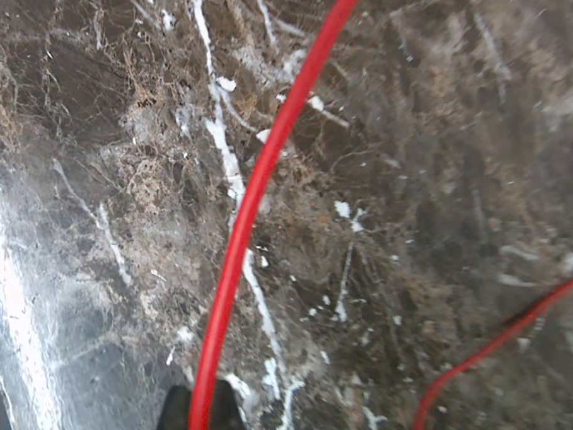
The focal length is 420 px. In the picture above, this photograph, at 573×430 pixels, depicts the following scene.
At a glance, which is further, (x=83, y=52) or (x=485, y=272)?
(x=485, y=272)

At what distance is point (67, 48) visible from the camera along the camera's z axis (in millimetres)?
232

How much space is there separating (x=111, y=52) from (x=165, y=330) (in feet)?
0.52

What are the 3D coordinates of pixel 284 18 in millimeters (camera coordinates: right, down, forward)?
(-2, -120, 271)

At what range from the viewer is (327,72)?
276 millimetres

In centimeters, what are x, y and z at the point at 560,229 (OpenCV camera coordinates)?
(16.6, 0.6, 31.1)

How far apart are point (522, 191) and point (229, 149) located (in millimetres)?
189

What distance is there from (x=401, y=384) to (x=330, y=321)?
0.05 meters

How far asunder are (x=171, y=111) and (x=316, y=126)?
9.1 centimetres

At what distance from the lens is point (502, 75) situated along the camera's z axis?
0.31 m

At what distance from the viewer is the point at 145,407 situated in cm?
23.6

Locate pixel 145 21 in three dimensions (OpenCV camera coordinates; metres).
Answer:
(-0.089, -0.114, 0.245)

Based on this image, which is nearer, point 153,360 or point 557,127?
point 153,360

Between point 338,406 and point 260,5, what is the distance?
0.761 ft

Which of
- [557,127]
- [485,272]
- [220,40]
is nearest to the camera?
[220,40]

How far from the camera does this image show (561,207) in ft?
1.03

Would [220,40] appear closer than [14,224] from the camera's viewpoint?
No

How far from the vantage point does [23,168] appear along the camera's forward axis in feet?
0.73

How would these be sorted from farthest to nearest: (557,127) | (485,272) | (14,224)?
(557,127) → (485,272) → (14,224)

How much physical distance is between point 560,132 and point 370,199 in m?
0.14

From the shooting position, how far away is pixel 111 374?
232 mm

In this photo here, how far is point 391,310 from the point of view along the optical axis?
278 mm

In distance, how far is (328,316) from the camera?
0.876 feet
